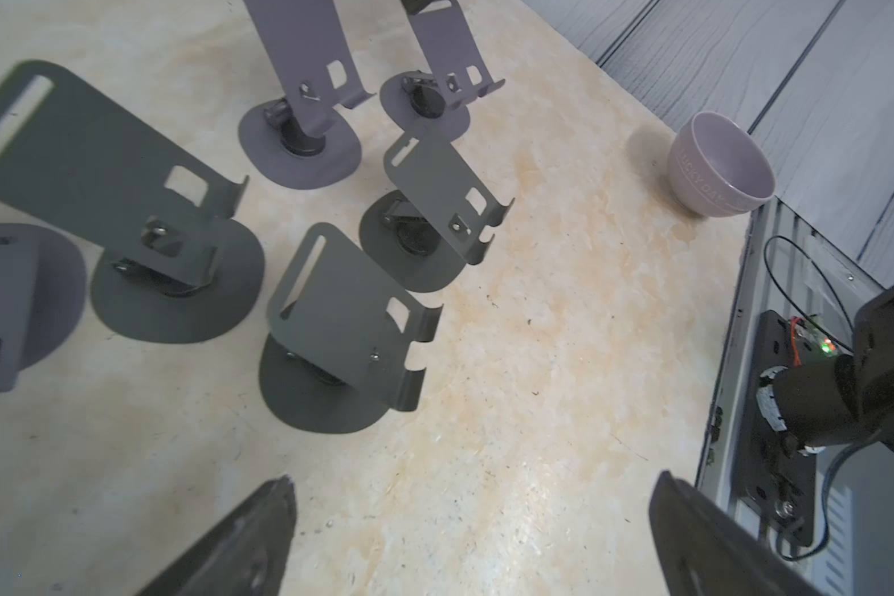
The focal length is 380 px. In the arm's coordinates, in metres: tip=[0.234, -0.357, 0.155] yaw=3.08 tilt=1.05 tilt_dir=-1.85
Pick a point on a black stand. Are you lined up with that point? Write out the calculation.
Black stand: at (84, 167)
Where the gripper would land if lowered straight down: (372, 508)
Gap right in the picture ≈ -0.141 m
Gap up in the picture ≈ 0.108 m
Picture right, in the arm's axes = (cos(yaw), sin(yaw)) = (cos(3.08), sin(3.08)) = (-0.998, 0.062)
Picture up, in the arm's axes = (-sin(yaw), cos(yaw)) = (-0.062, -0.998)
Move = gap right × picture right + gap up × picture up = -0.141 × (-0.998, 0.062) + 0.108 × (-0.062, -0.998) = (0.134, -0.117) m
Goal = tip + move = (0.234, -0.357) + (0.134, -0.117) = (0.368, -0.474) m
Length of the move = √(0.134² + (-0.117)²) = 0.178 m
Lined up (within 0.02 m)? 0.178 ≥ 0.02, so no
